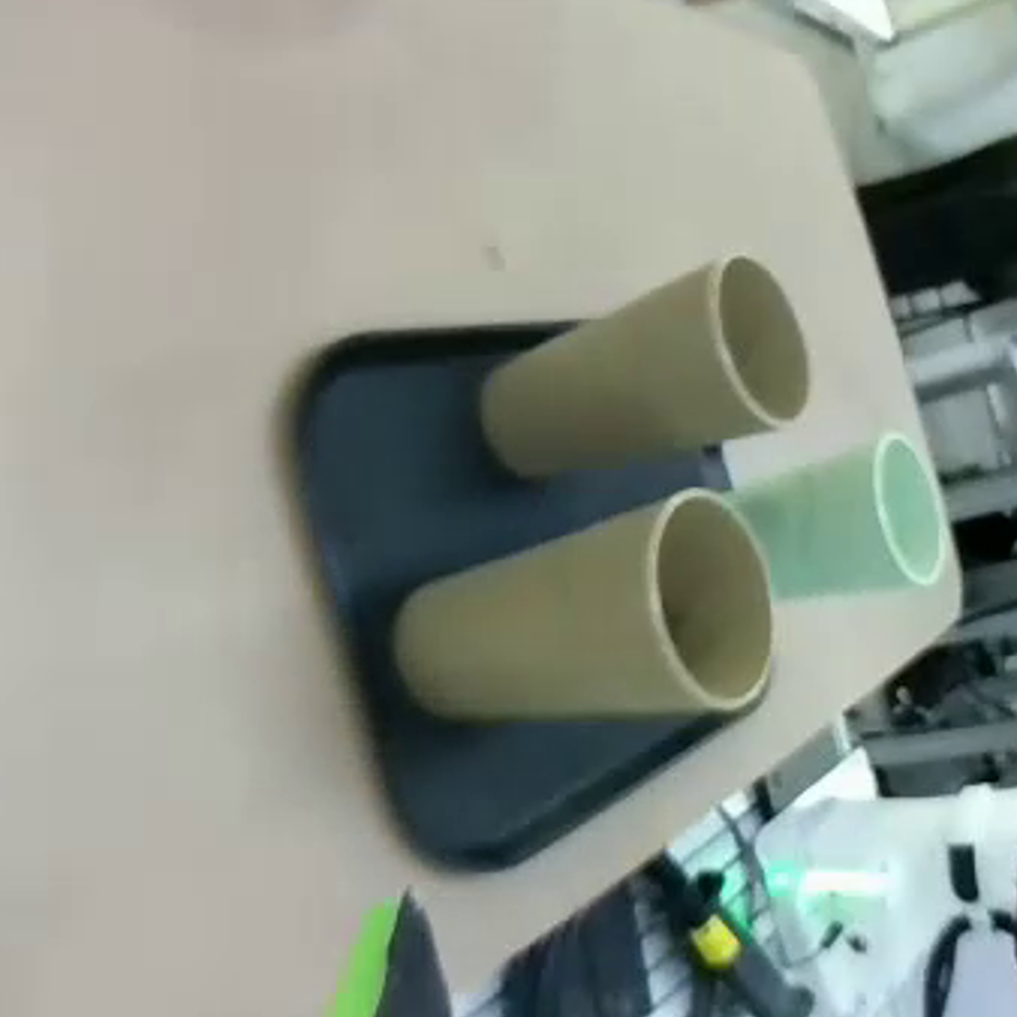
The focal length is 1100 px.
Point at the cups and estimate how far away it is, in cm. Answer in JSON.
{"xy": [618, 374], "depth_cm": 50.8}
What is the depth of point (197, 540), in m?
0.416
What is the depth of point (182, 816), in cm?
37.9
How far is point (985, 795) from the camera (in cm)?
93.2
